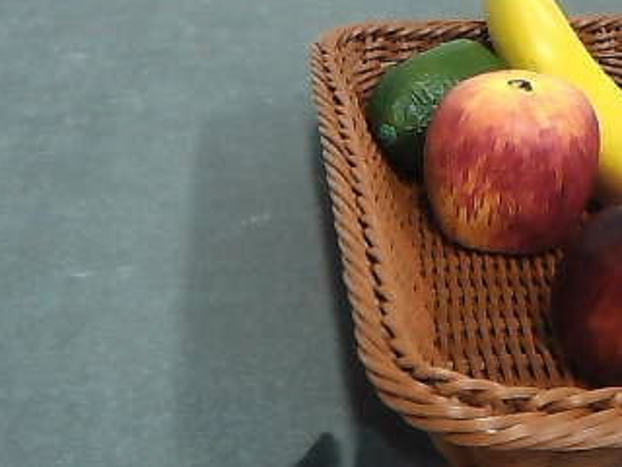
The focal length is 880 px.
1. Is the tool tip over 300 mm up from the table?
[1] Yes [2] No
[2]
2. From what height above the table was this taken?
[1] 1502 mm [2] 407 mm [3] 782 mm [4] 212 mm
[4]
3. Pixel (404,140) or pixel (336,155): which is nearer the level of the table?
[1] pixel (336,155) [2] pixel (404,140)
[2]
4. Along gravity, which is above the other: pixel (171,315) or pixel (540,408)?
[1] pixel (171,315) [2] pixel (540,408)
[2]
